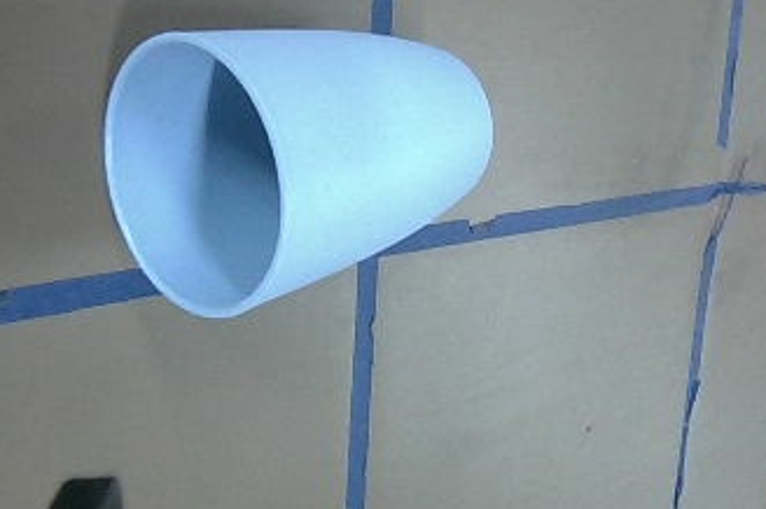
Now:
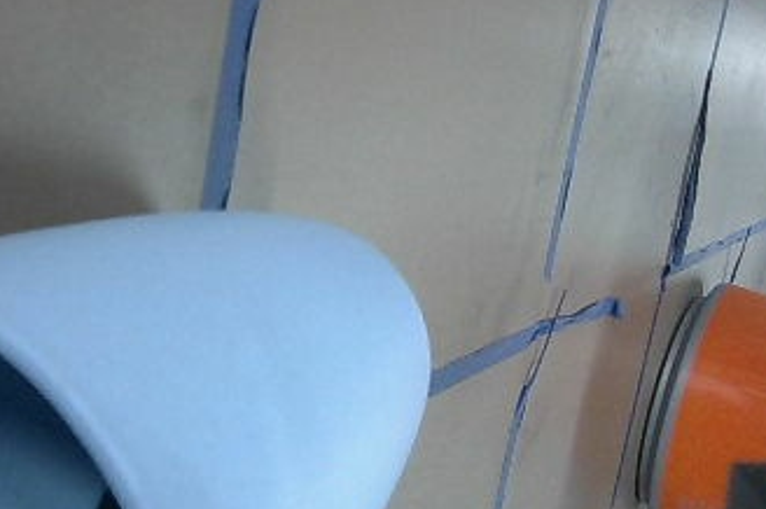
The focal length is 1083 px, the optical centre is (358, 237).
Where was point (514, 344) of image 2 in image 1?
[691, 196]
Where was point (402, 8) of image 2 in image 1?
out of view
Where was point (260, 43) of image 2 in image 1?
out of view
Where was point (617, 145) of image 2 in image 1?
out of view
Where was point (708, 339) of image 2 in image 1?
out of view
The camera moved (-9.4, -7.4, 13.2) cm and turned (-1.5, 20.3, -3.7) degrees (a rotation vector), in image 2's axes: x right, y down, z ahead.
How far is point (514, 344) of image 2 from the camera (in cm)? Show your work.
Same point in image 1: (691, 196)
Lens distortion: small
With the camera's turn undone = (691, 196) rotated by (1.5, -20.3, 3.7) degrees = (300, 178)
Shift in x = 300 − 514 = -214 px
Pixels from centre = 300 − 358 = -58 px
Depth = (focal length × move right − pixels from centre × move ahead) / shift = (1083 × (-9.4) − (-58) × 13.2) / (-214) = (-10180.2 − (-765.6)) / (-214) = -9414.6 / (-214) = 44.0 cm
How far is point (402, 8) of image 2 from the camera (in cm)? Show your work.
Same point in image 1: out of view, so can't triangulate
Estimated depth ≈ 29.8 cm
